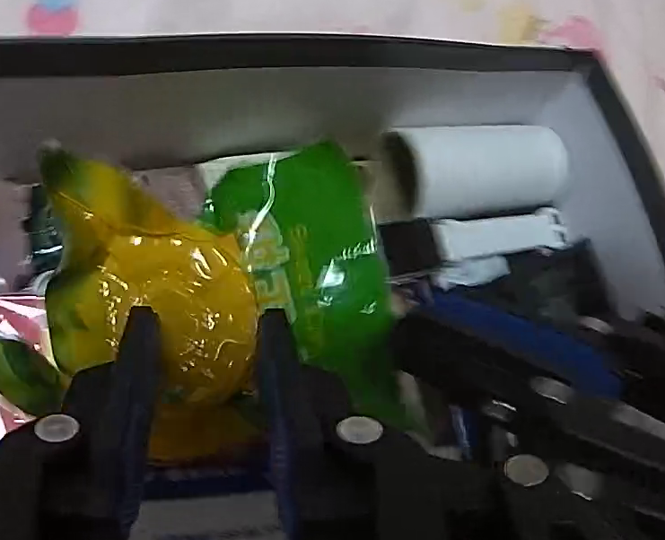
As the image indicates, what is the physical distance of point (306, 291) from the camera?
6.84 inches

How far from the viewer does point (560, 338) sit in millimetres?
133

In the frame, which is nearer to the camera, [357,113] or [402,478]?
[402,478]

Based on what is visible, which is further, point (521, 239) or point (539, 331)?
point (521, 239)

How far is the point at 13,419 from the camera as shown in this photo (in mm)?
143

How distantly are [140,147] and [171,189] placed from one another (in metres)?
0.019

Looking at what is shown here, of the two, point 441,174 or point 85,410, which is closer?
point 85,410

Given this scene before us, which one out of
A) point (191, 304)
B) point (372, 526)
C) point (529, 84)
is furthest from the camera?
point (529, 84)

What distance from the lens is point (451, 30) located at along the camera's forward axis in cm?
32.6

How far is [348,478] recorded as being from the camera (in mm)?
79

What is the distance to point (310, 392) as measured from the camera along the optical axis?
95 mm

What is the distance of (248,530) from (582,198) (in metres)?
0.216

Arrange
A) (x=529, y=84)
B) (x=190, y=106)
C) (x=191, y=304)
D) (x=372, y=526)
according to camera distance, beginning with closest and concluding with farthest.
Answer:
(x=372, y=526), (x=191, y=304), (x=190, y=106), (x=529, y=84)

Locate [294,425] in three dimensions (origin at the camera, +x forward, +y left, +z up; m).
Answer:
(0.087, 0.005, -0.025)

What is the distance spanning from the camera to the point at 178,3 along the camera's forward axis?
0.816 feet

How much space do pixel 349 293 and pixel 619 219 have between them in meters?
0.154

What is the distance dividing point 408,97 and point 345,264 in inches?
2.91

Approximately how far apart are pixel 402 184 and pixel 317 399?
0.499ft

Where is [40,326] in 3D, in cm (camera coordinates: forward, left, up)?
(15.2, 8.8, -2.0)

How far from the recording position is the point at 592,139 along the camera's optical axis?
247 millimetres

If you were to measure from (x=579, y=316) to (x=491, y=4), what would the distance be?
227 millimetres

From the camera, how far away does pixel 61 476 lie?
7.0 centimetres

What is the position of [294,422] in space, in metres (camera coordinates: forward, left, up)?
(0.087, 0.005, -0.025)
